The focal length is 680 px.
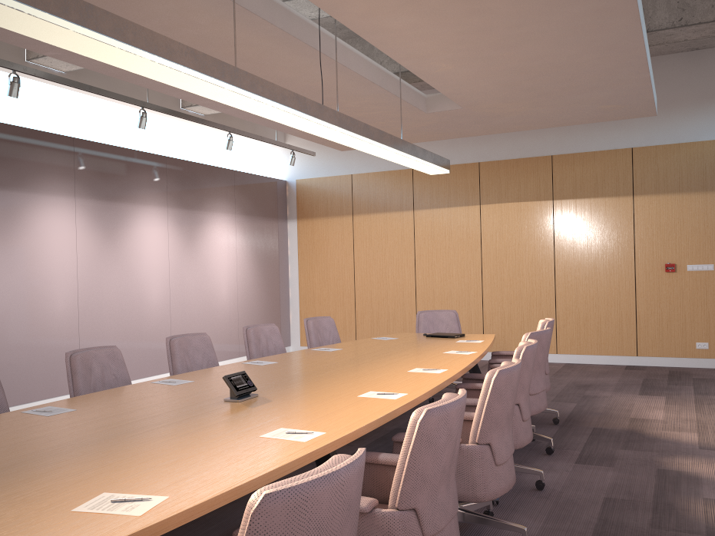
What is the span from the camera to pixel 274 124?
300 inches

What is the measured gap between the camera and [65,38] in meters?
2.72

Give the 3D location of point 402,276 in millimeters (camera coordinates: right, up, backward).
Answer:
(733, -131, -11037)

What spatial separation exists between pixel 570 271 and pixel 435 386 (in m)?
6.55

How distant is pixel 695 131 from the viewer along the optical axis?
923 centimetres

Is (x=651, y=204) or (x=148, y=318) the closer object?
(x=148, y=318)

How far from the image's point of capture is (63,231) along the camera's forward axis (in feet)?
24.9

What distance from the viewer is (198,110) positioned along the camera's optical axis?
9656 millimetres

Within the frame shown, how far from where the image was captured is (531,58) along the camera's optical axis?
5492 millimetres

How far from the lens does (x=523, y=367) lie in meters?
4.16

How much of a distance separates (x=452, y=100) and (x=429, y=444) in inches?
196

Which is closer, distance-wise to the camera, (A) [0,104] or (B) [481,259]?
(A) [0,104]

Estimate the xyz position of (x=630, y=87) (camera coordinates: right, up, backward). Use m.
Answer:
(2.57, 1.71, -6.47)

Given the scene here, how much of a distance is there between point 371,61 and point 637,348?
234 inches

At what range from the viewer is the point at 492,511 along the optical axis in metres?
4.01

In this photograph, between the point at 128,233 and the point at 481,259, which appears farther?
the point at 481,259

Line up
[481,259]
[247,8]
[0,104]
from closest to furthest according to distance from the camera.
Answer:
[247,8] → [0,104] → [481,259]

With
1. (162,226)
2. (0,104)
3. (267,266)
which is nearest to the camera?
(0,104)

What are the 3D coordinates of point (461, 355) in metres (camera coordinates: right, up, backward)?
(0.81, -0.68, -5.30)

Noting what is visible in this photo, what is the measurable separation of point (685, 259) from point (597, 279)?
1.16m

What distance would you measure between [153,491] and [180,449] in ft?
1.67

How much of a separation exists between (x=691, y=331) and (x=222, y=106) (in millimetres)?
6828

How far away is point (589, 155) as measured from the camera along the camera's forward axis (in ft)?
32.1
